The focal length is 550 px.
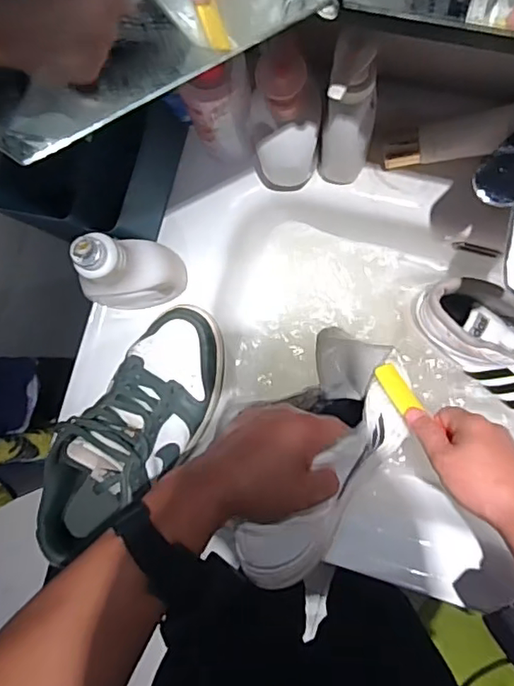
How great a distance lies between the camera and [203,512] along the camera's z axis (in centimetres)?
41.2

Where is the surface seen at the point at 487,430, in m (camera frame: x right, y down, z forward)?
(0.203, 0.076, 0.502)

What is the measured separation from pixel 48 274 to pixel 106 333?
0.134 m

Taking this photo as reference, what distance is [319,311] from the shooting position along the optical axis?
702mm

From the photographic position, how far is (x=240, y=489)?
16.81 inches

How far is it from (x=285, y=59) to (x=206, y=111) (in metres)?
0.091

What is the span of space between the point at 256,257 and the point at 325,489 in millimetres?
330

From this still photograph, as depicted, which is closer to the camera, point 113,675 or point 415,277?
point 113,675

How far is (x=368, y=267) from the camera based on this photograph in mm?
692

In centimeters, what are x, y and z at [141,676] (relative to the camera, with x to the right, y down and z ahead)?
(-17.5, 49.7, 85.6)

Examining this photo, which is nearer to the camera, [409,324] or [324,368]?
[324,368]

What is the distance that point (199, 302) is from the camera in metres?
0.628

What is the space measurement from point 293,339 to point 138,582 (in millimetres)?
383

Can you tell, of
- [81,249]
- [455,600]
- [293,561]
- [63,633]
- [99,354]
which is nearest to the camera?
[63,633]

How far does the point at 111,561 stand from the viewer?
1.234ft

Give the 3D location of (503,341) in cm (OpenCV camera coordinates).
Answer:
(28.8, -0.4, 65.9)

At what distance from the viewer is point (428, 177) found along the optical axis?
0.601 metres

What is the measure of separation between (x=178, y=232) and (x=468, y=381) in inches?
15.23

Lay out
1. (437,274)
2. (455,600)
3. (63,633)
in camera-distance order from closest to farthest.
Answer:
1. (63,633)
2. (455,600)
3. (437,274)

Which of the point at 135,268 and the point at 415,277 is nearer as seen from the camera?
the point at 135,268

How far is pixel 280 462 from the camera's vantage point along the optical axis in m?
0.441

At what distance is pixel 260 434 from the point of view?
444 mm

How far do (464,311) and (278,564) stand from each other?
0.358 m
